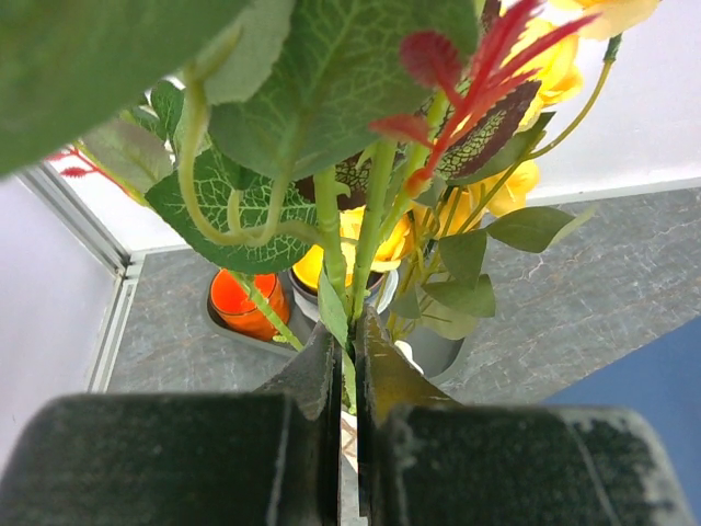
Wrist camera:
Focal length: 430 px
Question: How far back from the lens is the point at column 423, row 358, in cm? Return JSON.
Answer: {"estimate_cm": 54.4}

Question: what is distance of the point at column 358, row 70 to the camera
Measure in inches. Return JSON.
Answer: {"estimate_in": 2.6}

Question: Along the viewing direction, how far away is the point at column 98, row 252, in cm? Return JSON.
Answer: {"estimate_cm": 68.8}

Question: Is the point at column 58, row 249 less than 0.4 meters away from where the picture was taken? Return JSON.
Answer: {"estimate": false}

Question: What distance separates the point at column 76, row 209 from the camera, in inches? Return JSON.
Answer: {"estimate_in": 24.9}

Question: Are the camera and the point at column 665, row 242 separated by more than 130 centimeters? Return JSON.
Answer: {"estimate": false}

